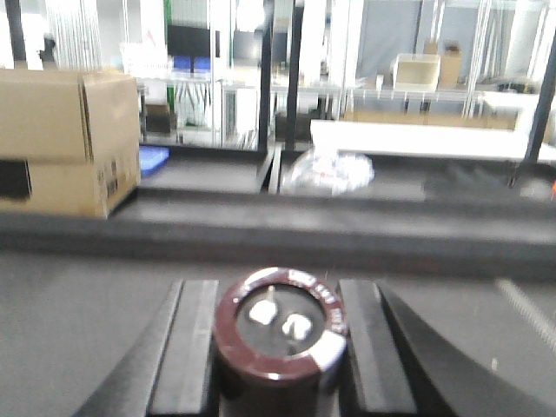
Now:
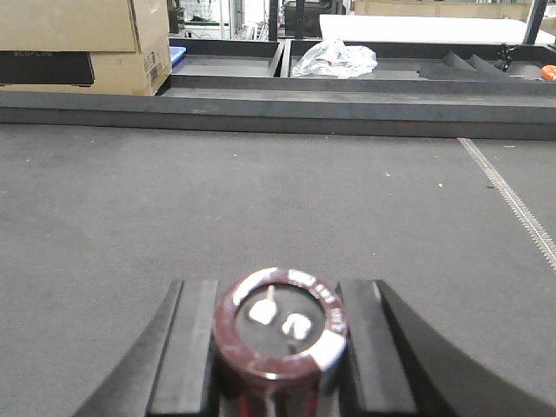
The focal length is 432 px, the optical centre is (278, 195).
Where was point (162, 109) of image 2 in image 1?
[112, 235]
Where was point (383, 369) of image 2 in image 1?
on the gripper
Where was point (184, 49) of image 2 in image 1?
[167, 154]
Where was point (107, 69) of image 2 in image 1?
[49, 182]
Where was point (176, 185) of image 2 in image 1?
[114, 349]
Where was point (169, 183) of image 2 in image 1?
[105, 346]
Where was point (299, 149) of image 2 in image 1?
hidden
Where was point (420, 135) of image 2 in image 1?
[446, 274]
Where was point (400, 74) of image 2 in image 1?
[401, 188]
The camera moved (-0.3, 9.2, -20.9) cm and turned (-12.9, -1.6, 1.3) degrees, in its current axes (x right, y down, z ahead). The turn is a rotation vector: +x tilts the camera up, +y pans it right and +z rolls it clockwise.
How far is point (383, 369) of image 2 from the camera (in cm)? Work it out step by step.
Same point in image 1: it moves with the camera, so can't triangulate
Depth by eye ~ 8.1 cm
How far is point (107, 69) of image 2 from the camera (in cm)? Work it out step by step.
Same point in image 1: (49, 182)
Lens distortion: small
Without the rotation = (49, 182) rotated by (12.9, 1.6, -1.3) degrees = (56, 88)
Shift in x = 56 - 107 = -51 px
Pixels from centre = 56 - 278 = -222 px
Depth = (focal length * move right - pixels from centre * move ahead) / shift = (432 * (-0.3) - (-222) * (-20.9)) / (-51) = (-129.6 - 4639.8) / (-51) = -4769.4 / (-51) = 93.5 cm
